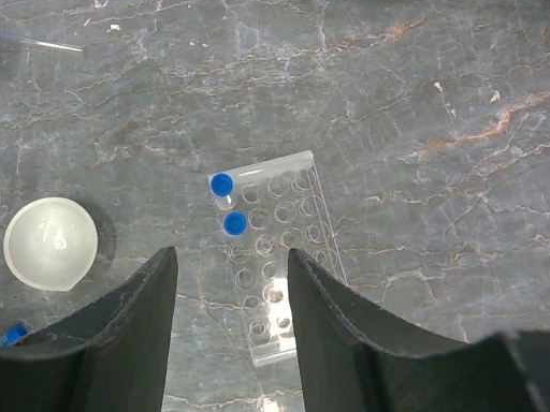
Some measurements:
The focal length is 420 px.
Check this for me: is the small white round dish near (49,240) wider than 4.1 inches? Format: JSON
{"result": false}
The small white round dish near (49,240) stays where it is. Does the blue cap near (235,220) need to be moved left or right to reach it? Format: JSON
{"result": "left"}
